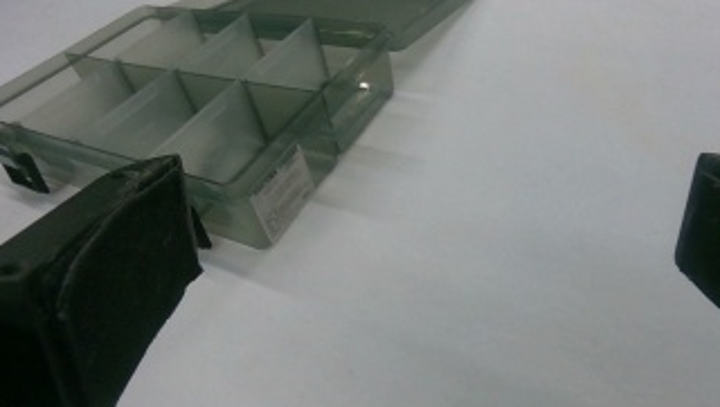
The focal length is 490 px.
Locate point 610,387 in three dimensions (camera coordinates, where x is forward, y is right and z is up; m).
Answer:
(0.144, 0.076, -0.056)

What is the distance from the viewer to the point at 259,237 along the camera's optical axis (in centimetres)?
21.1

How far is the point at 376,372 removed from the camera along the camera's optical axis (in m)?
0.166

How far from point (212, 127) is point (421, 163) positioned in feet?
0.327

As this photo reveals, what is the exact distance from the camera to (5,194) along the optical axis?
286 millimetres

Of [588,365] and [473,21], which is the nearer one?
[588,365]

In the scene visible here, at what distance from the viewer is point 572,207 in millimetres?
195

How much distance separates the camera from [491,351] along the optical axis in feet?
0.529

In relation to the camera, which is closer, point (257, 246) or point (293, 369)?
point (293, 369)

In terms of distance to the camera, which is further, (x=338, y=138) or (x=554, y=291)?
(x=338, y=138)

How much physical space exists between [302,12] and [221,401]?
0.304 meters

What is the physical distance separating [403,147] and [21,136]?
188mm

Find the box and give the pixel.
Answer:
(183, 113)

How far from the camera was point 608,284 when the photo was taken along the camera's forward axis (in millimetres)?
168

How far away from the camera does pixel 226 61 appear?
0.956ft

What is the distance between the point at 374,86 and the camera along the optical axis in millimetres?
260

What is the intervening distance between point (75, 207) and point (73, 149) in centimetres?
19.0

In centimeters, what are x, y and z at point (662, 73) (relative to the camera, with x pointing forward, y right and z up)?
(24.4, 16.1, 6.9)
